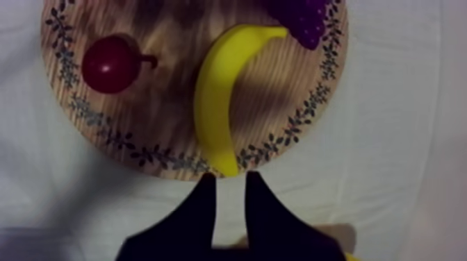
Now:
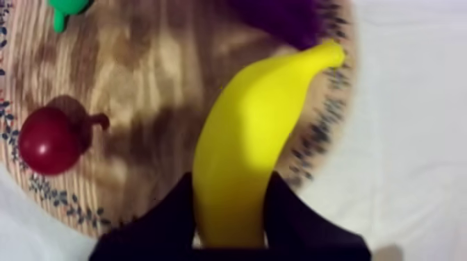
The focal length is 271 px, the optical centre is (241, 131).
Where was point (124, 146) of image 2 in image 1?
[163, 84]
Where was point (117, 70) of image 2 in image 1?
[173, 25]
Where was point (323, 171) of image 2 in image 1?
[304, 138]
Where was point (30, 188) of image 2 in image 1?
[69, 105]
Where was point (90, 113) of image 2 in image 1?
[143, 52]
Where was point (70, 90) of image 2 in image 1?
[131, 30]
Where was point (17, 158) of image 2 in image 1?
[64, 76]
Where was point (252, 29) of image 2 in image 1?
[277, 22]
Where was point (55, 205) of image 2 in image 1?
[89, 124]
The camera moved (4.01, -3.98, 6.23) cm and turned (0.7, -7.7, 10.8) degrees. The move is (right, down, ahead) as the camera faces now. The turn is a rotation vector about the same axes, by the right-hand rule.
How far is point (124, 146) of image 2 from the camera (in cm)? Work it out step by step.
In image 1: (163, 84)
Lens distortion: too large to triangulate
Depth by eye ≈ 18.2 cm
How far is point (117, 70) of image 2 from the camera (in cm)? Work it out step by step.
In image 1: (173, 25)
Lens distortion: too large to triangulate
Depth by eye ≈ 17.0 cm
